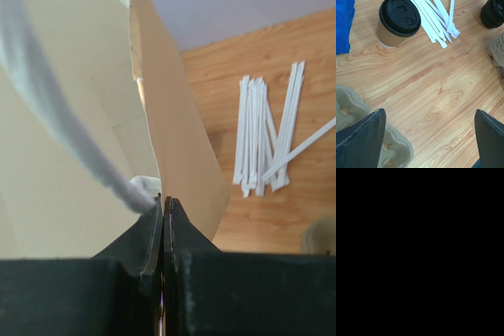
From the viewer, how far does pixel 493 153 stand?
10.1 centimetres

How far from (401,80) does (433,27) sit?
19.3cm

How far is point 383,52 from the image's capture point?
1.570 feet

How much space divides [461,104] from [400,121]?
0.180 metres

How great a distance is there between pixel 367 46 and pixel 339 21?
3.06 inches

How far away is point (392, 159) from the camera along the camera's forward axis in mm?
409

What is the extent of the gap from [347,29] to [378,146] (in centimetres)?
35.0

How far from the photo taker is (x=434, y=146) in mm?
465

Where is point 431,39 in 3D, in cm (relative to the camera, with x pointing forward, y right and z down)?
(55.2, 3.3, -12.3)

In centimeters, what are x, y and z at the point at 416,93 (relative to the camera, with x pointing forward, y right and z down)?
(48.6, -0.7, 2.4)

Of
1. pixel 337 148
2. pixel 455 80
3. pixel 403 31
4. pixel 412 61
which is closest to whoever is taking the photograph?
pixel 337 148

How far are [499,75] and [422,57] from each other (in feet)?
0.920

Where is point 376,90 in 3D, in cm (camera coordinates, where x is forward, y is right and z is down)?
(44.5, -9.4, 1.4)

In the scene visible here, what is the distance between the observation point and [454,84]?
544mm

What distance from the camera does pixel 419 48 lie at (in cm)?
52.7

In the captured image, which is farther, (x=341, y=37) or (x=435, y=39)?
(x=435, y=39)

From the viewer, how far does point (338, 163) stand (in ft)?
0.248

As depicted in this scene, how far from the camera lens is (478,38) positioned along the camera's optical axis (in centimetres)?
64.0

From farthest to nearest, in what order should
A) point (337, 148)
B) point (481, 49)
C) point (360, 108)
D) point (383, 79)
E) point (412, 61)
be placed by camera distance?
1. point (481, 49)
2. point (412, 61)
3. point (383, 79)
4. point (360, 108)
5. point (337, 148)

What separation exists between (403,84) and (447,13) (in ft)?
0.893

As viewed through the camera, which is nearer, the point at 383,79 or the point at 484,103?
the point at 383,79

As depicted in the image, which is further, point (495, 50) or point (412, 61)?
point (495, 50)

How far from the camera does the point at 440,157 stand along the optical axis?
0.464 meters
